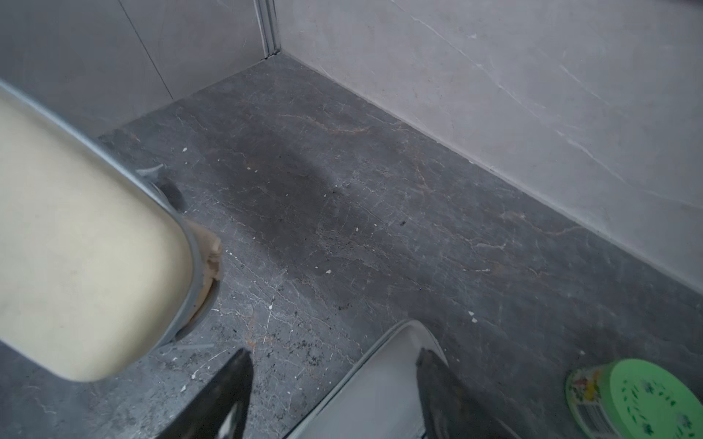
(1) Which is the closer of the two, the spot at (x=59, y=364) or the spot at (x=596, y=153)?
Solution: It looks like the spot at (x=59, y=364) is nearer.
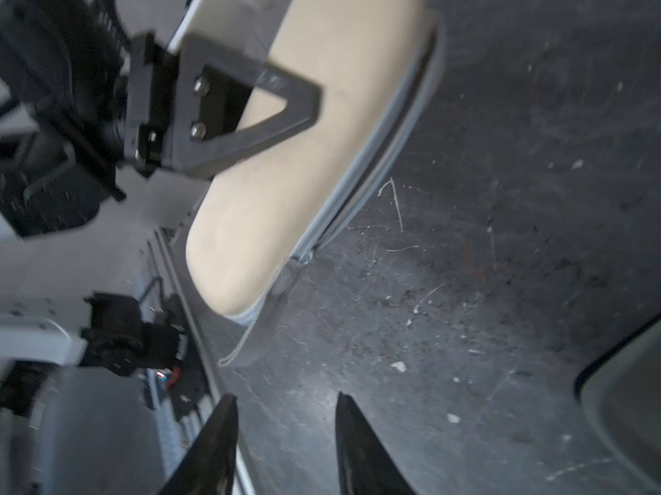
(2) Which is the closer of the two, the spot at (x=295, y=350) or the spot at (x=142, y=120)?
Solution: It looks like the spot at (x=142, y=120) is nearer.
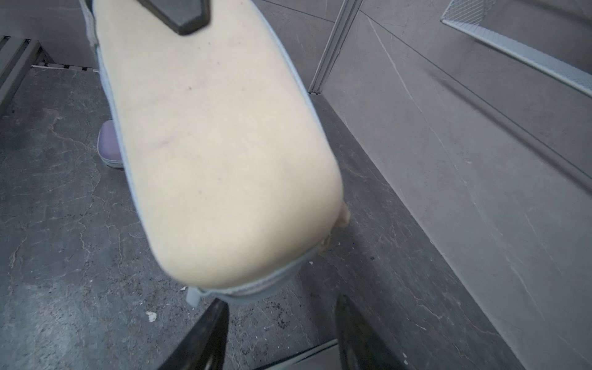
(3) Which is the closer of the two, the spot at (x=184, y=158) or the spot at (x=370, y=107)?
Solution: It looks like the spot at (x=184, y=158) is nearer.
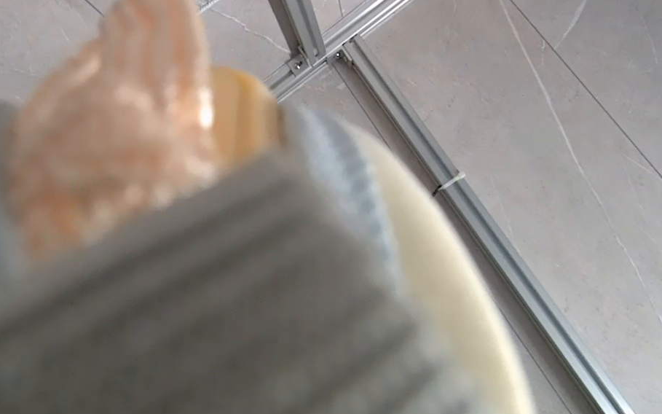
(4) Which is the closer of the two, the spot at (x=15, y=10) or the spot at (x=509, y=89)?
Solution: It looks like the spot at (x=15, y=10) is nearer.
